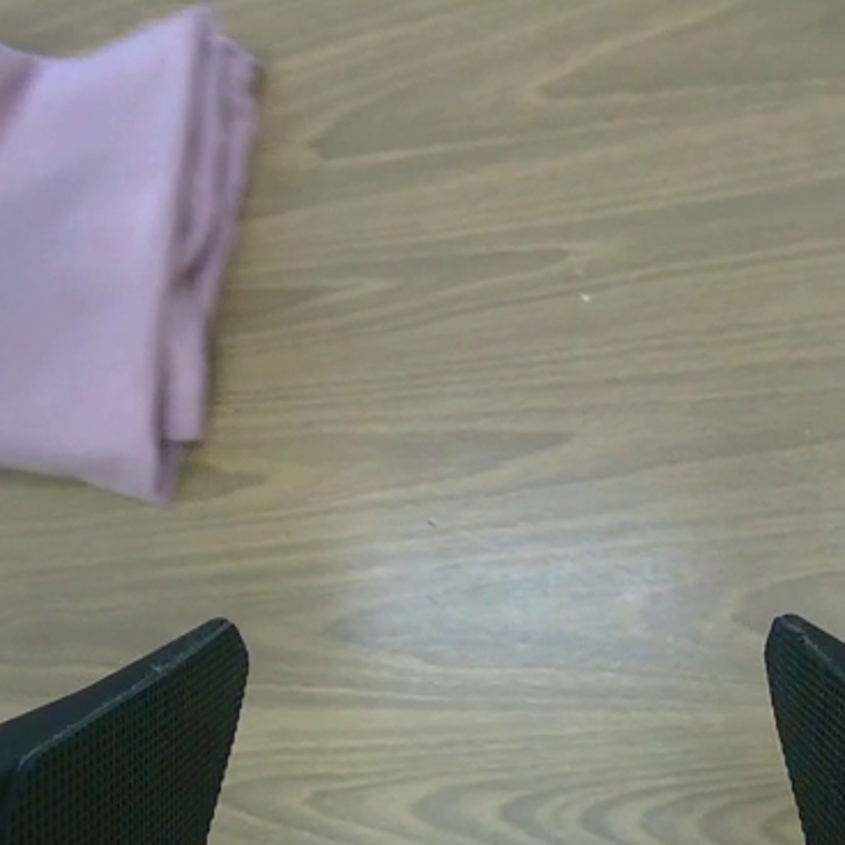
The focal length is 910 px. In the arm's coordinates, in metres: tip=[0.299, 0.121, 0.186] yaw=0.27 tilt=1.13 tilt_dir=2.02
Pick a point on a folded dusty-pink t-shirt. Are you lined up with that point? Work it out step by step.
Folded dusty-pink t-shirt: at (12, 263)
Where the gripper would land if it went straight down: (700, 681)
Gap right in the picture: about -0.307 m
Gap up in the picture: about 0.201 m
Picture right, in the arm's axes = (cos(yaw), sin(yaw)) = (cos(0.27), sin(0.27)) = (0.964, 0.267)
Picture up, in the arm's axes = (-sin(yaw), cos(yaw)) = (-0.267, 0.964)
Move = gap right * picture right + gap up * picture up = -0.307 * (0.964, 0.267) + 0.201 * (-0.267, 0.964) = (-0.350, 0.112) m
New position = tip + move = (0.299, 0.121) + (-0.350, 0.112) = (-0.051, 0.233) m
Length of the move = sqrt((-0.350)^2 + 0.112^2) = 0.367 m
Lined up (within 0.02 m)? 0.367 >= 0.02, so no
